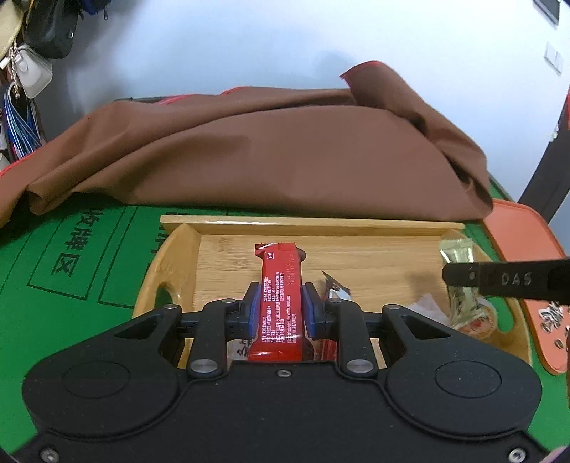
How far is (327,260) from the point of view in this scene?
261mm

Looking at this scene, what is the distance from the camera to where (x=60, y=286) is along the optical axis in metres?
0.198

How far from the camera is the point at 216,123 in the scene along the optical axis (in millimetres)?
283

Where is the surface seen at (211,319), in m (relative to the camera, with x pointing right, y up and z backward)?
(-0.025, -0.033, -0.085)

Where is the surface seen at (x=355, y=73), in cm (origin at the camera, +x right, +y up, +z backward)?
(15.9, 33.4, -50.7)

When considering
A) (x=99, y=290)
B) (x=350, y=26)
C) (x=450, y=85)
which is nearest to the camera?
(x=99, y=290)

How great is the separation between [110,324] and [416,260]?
320mm

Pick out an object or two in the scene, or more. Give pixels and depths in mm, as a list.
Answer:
- wooden tray (314,223): 275 mm
- red snack bar (280,296): 142 mm

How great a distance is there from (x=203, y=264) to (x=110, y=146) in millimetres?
173

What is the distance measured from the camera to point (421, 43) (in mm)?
595

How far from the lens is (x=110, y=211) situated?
28.5 cm

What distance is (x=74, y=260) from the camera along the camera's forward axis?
225 millimetres

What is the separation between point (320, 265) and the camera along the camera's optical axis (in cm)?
25.5

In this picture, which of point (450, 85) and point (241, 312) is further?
point (450, 85)

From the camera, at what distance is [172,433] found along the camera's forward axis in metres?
0.036

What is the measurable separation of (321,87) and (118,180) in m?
0.652

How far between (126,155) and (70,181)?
79 millimetres

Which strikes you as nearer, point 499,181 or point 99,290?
point 99,290
